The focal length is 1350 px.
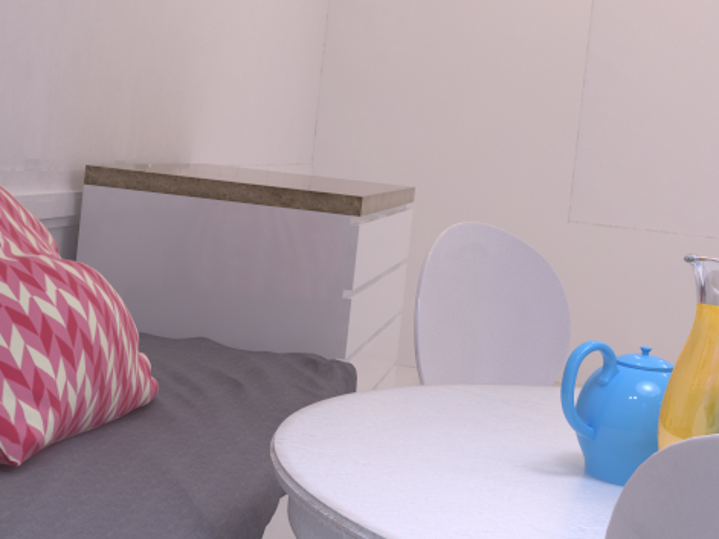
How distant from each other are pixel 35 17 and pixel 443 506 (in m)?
1.84

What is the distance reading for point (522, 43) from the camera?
5.89 meters

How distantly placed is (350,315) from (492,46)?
312 centimetres

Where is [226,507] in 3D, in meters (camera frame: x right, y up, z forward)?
(-0.17, -0.31, 1.77)

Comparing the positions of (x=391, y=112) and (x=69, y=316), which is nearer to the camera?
(x=69, y=316)

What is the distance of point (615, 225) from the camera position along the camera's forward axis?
19.8ft

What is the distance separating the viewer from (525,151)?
593 centimetres

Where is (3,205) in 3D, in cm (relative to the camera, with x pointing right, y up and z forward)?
(-54, 10, 205)

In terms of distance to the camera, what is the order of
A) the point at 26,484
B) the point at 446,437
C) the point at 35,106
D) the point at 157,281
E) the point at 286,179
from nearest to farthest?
the point at 446,437, the point at 26,484, the point at 35,106, the point at 157,281, the point at 286,179

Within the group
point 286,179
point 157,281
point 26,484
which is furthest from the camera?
point 286,179

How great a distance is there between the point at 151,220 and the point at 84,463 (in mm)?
1261

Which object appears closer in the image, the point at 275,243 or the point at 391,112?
the point at 275,243

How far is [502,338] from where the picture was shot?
251cm

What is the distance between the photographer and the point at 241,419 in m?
2.30

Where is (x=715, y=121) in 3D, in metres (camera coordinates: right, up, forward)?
(1.55, 0.65, 5.93)

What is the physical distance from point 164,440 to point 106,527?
0.46 meters

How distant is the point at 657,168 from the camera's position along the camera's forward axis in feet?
19.6

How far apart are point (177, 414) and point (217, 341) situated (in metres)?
0.86

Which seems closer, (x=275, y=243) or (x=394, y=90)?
(x=275, y=243)

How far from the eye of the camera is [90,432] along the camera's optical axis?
208 centimetres

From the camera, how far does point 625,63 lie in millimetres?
5963

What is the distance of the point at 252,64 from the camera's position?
475 centimetres

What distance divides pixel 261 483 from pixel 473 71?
421 cm
